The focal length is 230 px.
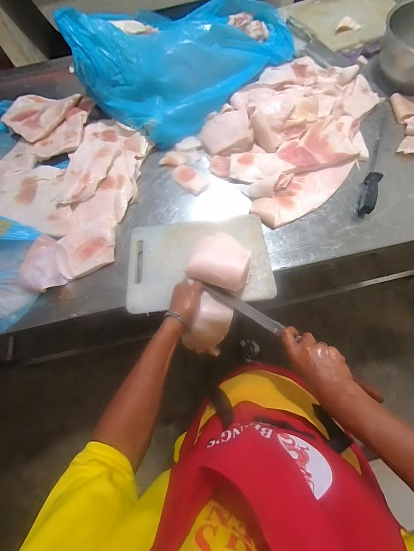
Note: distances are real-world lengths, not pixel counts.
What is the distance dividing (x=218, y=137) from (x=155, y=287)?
45.8 cm

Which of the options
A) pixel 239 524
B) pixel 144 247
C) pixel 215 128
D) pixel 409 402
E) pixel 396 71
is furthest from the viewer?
pixel 409 402

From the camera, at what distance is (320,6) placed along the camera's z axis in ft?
2.736

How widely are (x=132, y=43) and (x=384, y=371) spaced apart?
66.47 inches

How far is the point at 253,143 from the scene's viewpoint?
652mm

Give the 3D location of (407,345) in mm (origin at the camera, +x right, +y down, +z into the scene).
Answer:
(1080, 378, 1217)

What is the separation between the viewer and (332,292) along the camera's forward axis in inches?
46.23

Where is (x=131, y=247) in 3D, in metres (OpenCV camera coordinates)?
(-0.195, -0.072, 0.583)

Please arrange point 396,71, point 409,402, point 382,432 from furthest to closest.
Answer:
1. point 409,402
2. point 396,71
3. point 382,432

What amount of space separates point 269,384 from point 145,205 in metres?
0.562

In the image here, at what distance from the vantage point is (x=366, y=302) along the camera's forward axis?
1254mm

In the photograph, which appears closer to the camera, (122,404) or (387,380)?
(122,404)

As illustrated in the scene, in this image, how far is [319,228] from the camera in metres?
0.584

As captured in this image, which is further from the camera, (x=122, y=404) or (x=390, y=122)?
(x=390, y=122)

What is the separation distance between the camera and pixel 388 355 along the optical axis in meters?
1.220

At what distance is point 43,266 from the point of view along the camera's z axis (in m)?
0.550

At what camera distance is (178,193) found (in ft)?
2.138

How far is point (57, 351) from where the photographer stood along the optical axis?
1.185m

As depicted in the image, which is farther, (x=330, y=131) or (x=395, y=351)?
(x=395, y=351)

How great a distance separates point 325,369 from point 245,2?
124.5 cm

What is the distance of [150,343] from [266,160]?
55.9cm

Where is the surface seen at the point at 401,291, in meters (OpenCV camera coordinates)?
(1.132, 0.093, 1.319)

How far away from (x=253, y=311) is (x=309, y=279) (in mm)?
1121
